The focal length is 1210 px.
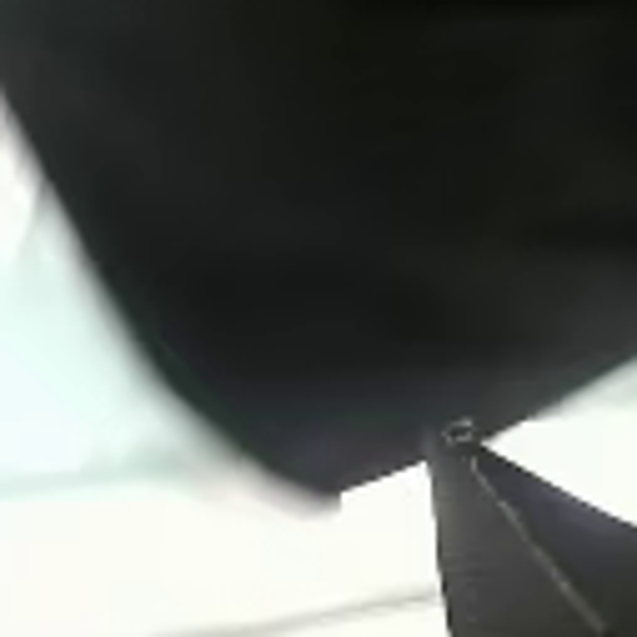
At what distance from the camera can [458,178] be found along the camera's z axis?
32.2 cm

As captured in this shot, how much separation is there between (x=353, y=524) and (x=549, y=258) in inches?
3.77

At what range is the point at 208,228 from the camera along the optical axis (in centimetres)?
30.9

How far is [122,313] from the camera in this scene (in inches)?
12.31

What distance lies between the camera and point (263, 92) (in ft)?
0.969

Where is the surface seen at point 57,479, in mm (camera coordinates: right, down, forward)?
(-70, 44, 322)

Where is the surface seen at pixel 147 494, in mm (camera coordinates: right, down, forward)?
(-47, 49, 333)

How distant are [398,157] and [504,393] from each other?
3.31 inches

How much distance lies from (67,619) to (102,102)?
14.7 cm

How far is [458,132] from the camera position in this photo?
1.036ft

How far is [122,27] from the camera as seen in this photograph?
0.278 meters

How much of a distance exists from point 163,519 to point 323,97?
12.5 cm

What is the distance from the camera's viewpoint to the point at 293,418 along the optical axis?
339 millimetres

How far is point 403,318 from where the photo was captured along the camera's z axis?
0.336 m

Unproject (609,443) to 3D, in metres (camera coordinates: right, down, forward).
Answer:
(0.090, 0.039, 0.386)

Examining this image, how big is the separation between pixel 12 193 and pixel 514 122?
0.131 meters

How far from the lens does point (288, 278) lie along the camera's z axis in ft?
1.057

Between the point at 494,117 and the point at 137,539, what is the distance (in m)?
0.150
